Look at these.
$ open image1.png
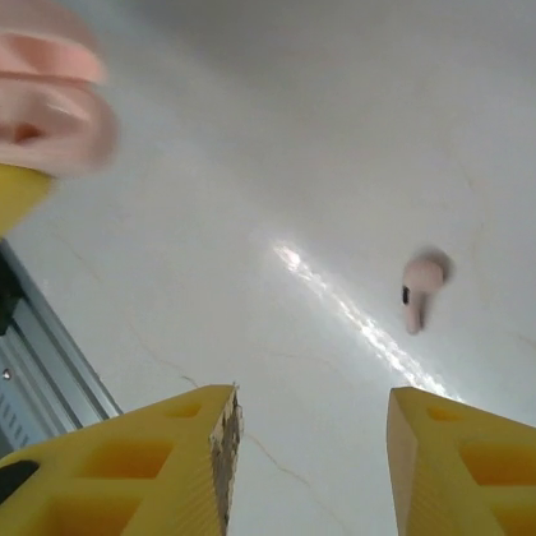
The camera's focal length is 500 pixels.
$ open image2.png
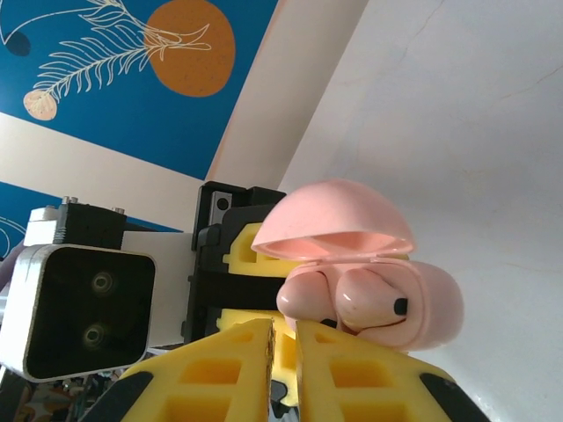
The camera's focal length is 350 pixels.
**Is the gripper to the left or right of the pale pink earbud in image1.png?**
left

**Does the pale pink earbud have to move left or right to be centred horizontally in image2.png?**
left

